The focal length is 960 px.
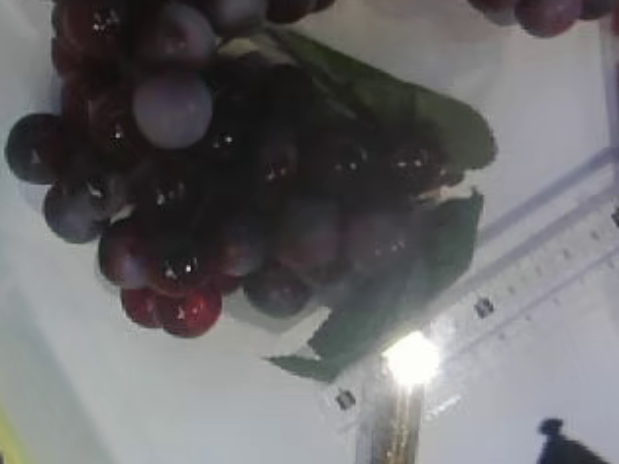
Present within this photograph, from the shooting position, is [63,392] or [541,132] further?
[541,132]

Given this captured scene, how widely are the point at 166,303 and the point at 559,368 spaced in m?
0.138

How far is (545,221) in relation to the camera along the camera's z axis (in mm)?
312

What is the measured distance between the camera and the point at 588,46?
0.309 meters

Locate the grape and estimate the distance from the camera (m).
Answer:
(230, 113), 0.235 m

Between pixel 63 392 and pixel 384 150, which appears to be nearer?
pixel 384 150

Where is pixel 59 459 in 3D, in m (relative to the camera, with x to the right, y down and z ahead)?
(-0.076, 0.069, 0.288)

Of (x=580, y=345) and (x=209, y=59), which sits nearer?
(x=209, y=59)

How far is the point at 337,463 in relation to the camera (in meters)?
0.306

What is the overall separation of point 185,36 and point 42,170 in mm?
55

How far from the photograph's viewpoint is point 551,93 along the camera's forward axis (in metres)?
0.308

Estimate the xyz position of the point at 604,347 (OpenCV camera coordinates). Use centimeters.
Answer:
(9.5, 3.7, 32.0)

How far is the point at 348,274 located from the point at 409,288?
0.60 inches

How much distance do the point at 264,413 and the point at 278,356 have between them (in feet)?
0.061

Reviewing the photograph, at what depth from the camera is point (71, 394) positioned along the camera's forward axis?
11.28 inches

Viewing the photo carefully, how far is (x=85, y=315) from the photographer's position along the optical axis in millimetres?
285

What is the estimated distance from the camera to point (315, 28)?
11.46 inches

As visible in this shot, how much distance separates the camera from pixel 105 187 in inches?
9.53
